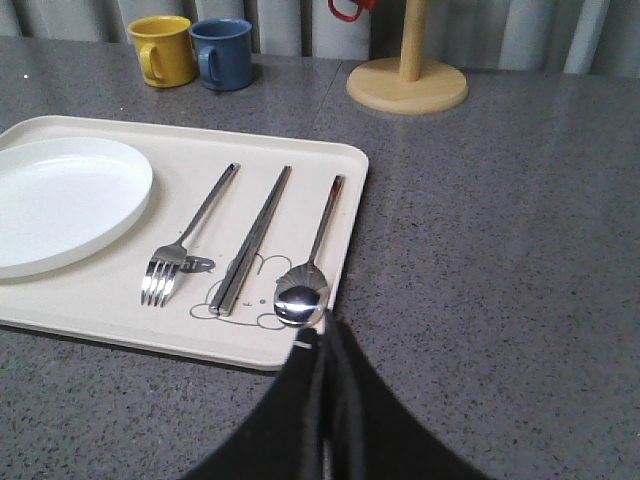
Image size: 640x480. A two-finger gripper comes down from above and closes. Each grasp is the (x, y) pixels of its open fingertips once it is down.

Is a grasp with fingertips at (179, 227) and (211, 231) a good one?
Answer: Yes

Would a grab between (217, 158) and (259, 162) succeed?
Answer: No

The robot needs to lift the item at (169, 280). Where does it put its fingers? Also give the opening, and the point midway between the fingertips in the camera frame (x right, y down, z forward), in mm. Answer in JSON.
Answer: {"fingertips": [[184, 220], [215, 225]], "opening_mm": 28, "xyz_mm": [-98, -5, 410]}

